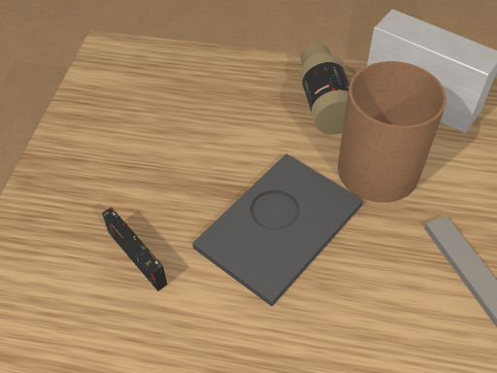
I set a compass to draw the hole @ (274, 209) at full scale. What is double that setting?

About 4 cm

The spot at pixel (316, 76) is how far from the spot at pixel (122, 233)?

About 23 cm

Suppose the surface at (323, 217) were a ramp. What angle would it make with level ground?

About 0°

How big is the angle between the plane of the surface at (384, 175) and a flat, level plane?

About 89°

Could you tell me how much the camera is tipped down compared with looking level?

About 52°

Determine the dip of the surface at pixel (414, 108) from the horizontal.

About 89°

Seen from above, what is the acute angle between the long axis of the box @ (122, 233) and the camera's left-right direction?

About 50°

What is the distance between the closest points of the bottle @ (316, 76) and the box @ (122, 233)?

About 20 cm

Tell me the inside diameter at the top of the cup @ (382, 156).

About 7 cm

